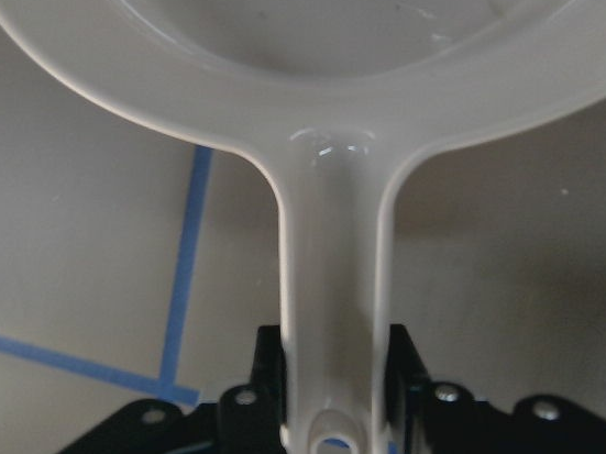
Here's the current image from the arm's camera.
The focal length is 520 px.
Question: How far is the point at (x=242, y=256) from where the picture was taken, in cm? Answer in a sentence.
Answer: The distance between the lens and the point at (x=242, y=256) is 27.4 cm.

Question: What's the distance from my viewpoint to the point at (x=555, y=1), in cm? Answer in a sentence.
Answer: From the look of it, the point at (x=555, y=1) is 17.4 cm from the camera.

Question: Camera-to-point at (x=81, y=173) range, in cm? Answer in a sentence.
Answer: Seen from the camera, the point at (x=81, y=173) lies at a depth of 28.6 cm.

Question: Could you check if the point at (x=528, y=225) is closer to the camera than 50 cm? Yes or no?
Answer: Yes.

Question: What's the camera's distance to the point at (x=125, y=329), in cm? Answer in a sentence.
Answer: The point at (x=125, y=329) appears at a camera distance of 29.5 cm.

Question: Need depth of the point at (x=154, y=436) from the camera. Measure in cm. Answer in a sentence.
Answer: From the viewpoint of this photo, the point at (x=154, y=436) is 9.8 cm away.

